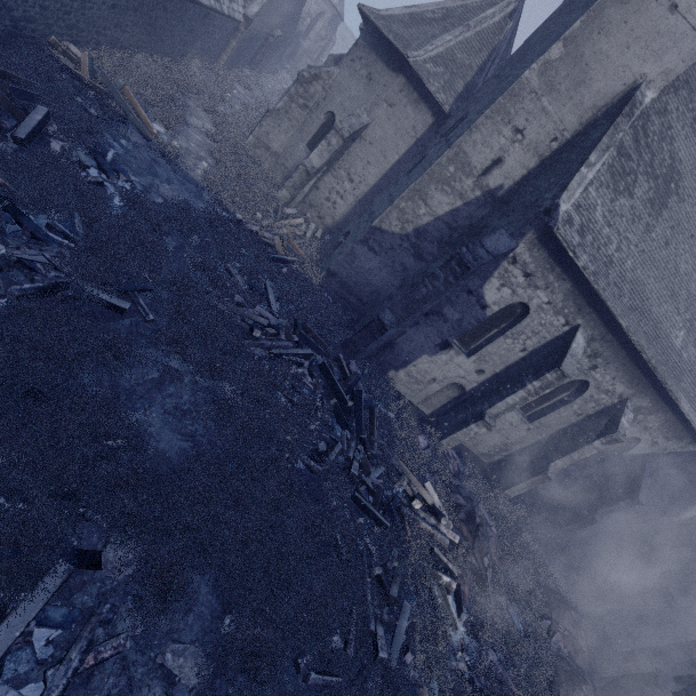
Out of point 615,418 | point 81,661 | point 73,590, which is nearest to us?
point 81,661

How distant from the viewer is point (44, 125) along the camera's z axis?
8.06m

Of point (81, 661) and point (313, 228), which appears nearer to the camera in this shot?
point (81, 661)

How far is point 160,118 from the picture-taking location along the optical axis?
12.4 meters

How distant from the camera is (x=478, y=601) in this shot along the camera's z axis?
979 cm

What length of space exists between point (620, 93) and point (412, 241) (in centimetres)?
690

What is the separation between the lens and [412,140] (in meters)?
14.9

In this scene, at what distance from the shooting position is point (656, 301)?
12.1 m

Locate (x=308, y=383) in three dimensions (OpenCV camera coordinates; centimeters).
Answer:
(-110, 97, 993)

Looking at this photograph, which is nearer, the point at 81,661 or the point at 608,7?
the point at 81,661

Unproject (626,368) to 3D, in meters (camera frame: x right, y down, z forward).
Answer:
(9.81, 0.73, 13.03)

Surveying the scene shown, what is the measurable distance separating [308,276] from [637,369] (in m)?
12.1

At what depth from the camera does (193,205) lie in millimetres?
11163

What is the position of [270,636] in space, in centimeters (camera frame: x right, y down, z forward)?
(-116, 427, 539)

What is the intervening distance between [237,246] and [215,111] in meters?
9.54

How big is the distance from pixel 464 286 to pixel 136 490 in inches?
391

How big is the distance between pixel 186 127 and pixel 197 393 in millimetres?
12038

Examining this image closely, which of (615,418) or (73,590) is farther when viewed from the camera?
(615,418)

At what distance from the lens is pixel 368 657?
6.42 m

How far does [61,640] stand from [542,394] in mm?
14527

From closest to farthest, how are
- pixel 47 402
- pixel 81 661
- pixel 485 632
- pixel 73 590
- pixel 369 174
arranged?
1. pixel 81 661
2. pixel 73 590
3. pixel 47 402
4. pixel 485 632
5. pixel 369 174

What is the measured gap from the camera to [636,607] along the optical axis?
17.9 m

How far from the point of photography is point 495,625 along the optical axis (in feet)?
31.3
